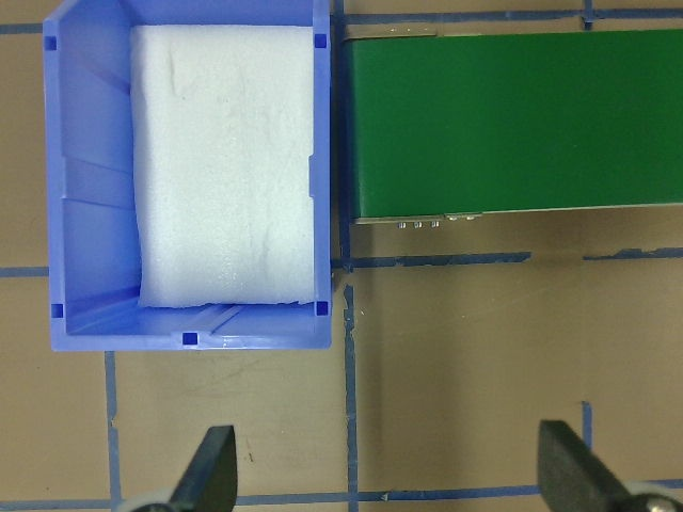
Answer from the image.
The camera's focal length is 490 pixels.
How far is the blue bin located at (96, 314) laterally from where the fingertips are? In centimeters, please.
left by 21.2

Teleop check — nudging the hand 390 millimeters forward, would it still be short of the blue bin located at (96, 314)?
No

